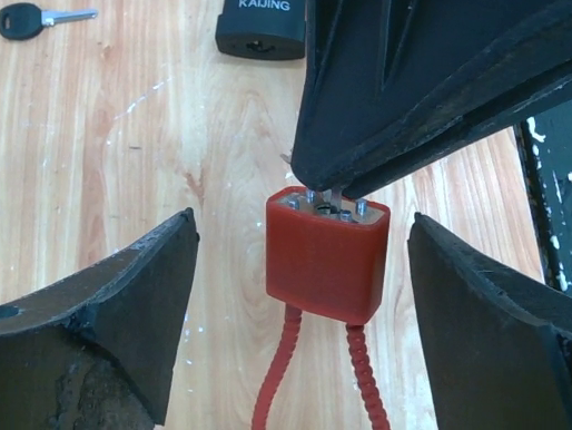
(1) Is the red square-bodied padlock too wide to fit between gripper fingers opened all the way to 2 cm? Write 1 for yes and 0 for no.
Solution: 1
(2) Does the key need moving right or left to be centred horizontally in the frame?
Solution: right
(3) With the red square-bodied padlock as reference, answer right or left: where is the key in the image?
Solution: left
(4) Using the red square-bodied padlock as the origin, is the key up or down along the image's vertical axis?
Solution: up
(5) Measured from the camera, is the red square-bodied padlock closer or farther than the key?
Solution: closer
